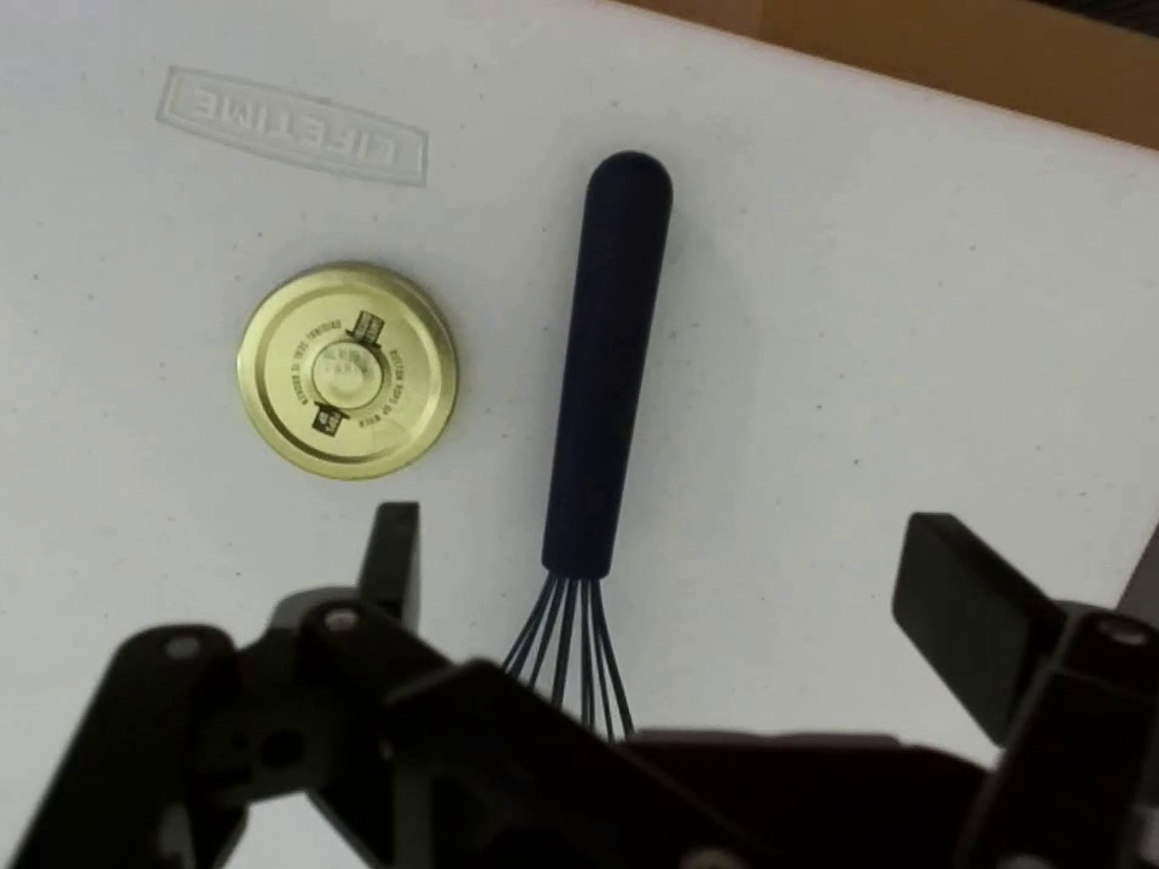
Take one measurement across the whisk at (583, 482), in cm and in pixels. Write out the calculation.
True size ~ 16.9 cm
Opposite edges: (569, 683), (607, 158)
Apparent size = sqrt((607 - 569)**2 + (683 - 158)**2) = 526 px
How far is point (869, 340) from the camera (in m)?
0.276
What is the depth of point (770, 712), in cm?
31.5
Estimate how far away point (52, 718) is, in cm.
30.8
